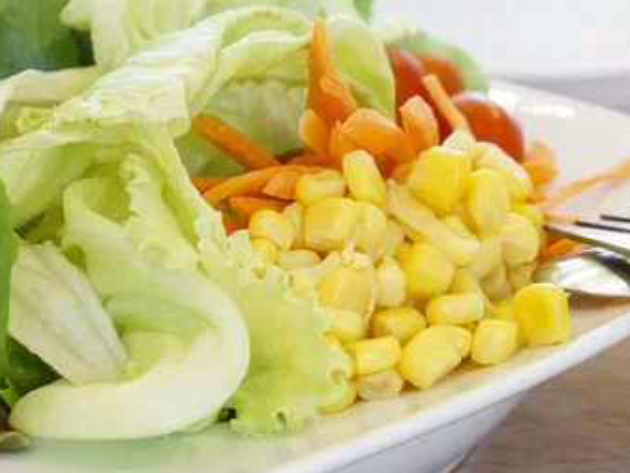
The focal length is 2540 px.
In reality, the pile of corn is 6 cm wide.
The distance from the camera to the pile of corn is 46 cm.
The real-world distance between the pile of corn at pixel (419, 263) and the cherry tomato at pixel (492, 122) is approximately 7 cm.
